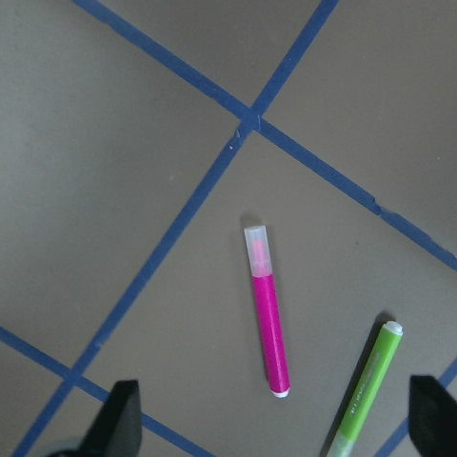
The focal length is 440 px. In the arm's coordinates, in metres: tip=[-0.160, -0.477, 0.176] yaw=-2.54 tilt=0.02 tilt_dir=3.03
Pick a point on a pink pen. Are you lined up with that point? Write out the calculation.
Pink pen: pixel (269, 324)
Spot straight below the gripper: (252, 279)
Gap right in the picture ~ 0.012 m
Gap up in the picture ~ -0.034 m
Picture right, in the arm's axes = (cos(yaw), sin(yaw)) = (cos(-2.54), sin(-2.54)) = (-0.824, -0.566)
Picture up, in the arm's axes = (-sin(yaw), cos(yaw)) = (0.566, -0.824)
Move = gap right * picture right + gap up * picture up = 0.012 * (-0.824, -0.566) + (-0.034) * (0.566, -0.824) = (-0.029, 0.021) m
Goal = tip + move = (-0.160, -0.477) + (-0.029, 0.021) = (-0.189, -0.456) m
Length of the move = sqrt((-0.029)**2 + 0.021**2) = 0.036 m
Lined up (within 0.02 m)? 0.036 >= 0.02, so no
